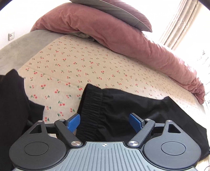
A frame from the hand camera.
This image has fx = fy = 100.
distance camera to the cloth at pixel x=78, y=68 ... 32.9 cm
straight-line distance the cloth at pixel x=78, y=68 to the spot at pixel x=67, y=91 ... 11.2 cm
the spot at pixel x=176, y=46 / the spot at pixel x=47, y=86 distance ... 285.4 cm
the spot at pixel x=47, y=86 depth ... 23.3 cm
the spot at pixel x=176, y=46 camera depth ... 187.0 cm
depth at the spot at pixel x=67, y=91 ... 25.1 cm
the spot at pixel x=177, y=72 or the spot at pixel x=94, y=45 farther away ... The spot at pixel x=177, y=72
